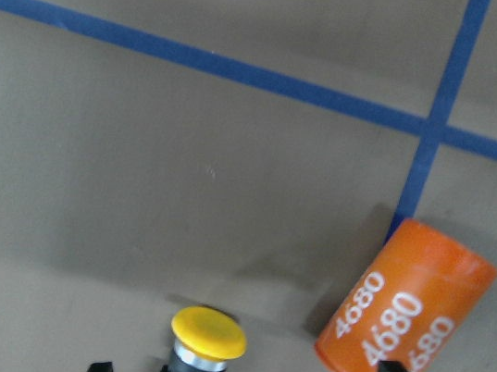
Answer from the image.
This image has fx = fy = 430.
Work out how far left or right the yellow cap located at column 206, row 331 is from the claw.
16 millimeters to the left, approximately.

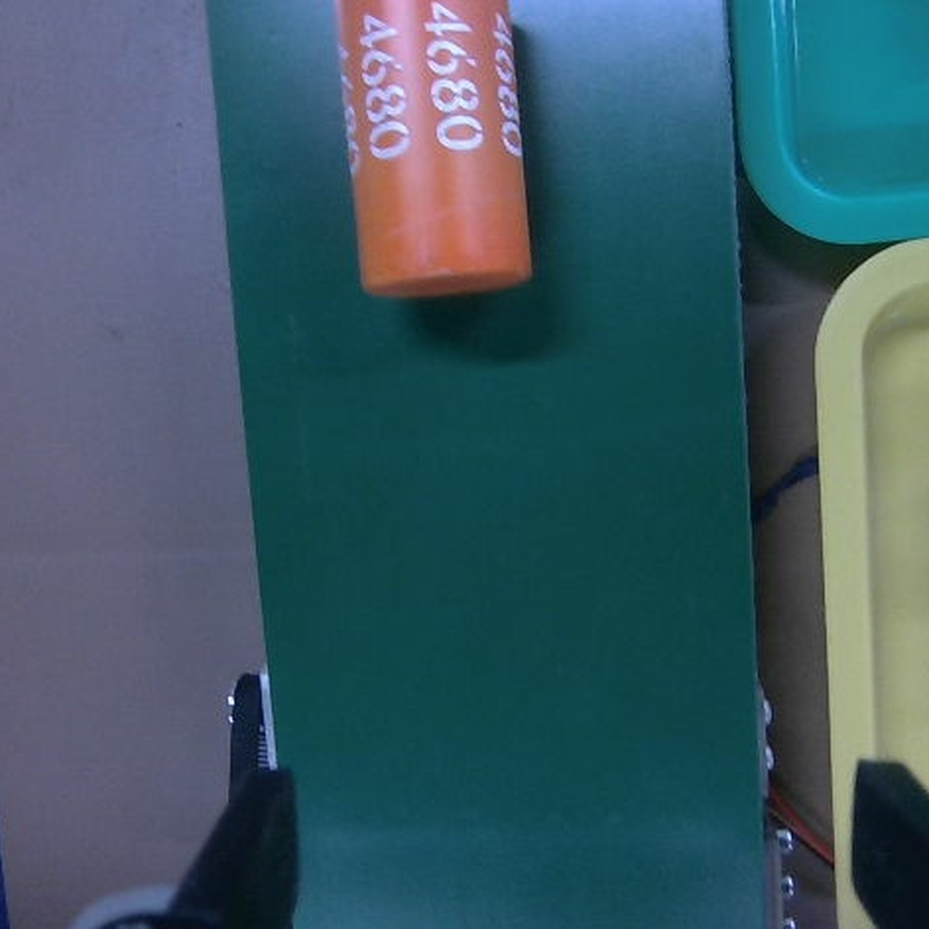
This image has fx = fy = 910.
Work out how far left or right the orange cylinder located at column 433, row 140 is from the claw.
29 millimeters to the left, approximately.

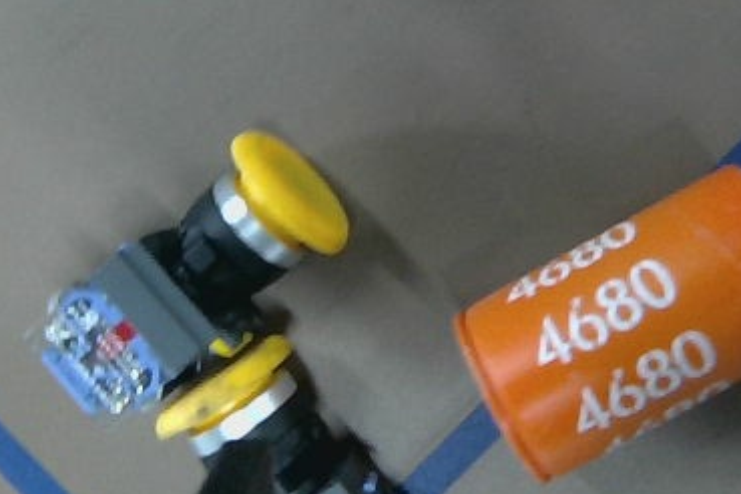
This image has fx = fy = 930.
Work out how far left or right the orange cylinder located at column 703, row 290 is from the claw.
41 millimeters to the right, approximately.

